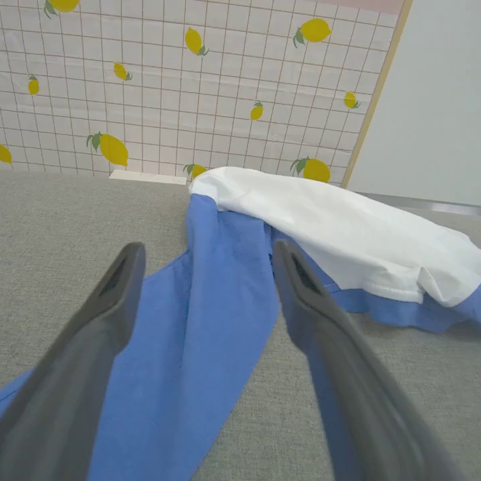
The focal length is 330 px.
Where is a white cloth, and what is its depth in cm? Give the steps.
Position in the image: (387, 252)
Opposite edges: (191, 183), (476, 287)
Size in the image = √((476 − 191)² + (287 − 183)²) = 303 px
True size ≈ 26.1 cm
Depth = focal length × true size ÷ size in the image = 330 × 26.1 ÷ 303 = 28.4 cm
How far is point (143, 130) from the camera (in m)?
0.90
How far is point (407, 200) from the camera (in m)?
1.12
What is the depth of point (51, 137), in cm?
92.3
